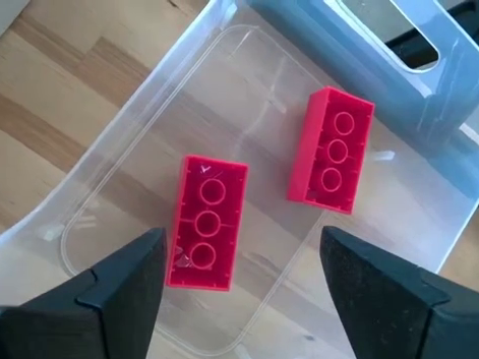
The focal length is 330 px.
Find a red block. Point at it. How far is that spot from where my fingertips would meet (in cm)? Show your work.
Where the fingertips would meet: pixel (247, 239), depth ≈ 10.9 cm
Red block: pixel (327, 164), depth ≈ 18.3 cm
Ahead = object depth - fingertip depth = 18.3 - 10.9 = 7.4 cm
Right of the fingertips ≈ 5.2 cm
Down from the fingertips ≈ -2.9 cm
Distance = √(ahead² + right² + down²) = √(7.4² + 5.2² + (-2.9)²) = 9.5 cm
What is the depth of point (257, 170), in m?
0.20
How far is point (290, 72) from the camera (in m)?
0.20
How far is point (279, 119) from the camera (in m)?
0.20
